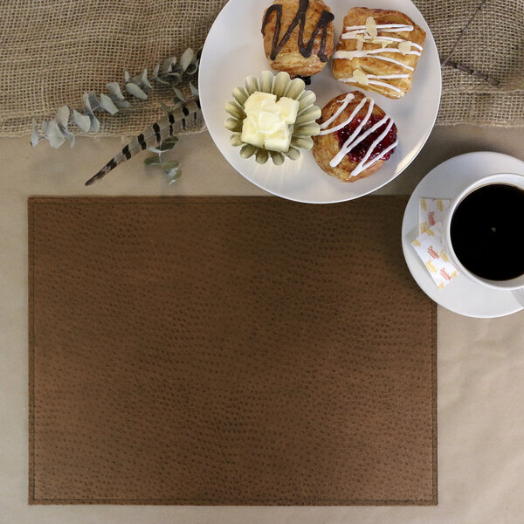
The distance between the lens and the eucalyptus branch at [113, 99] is 740 mm.
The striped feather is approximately 19 mm in width.
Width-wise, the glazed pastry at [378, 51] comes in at 77 mm.
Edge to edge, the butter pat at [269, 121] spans 48 mm.
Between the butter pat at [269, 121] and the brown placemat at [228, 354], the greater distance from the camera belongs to the brown placemat.
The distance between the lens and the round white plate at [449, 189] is 728 mm.
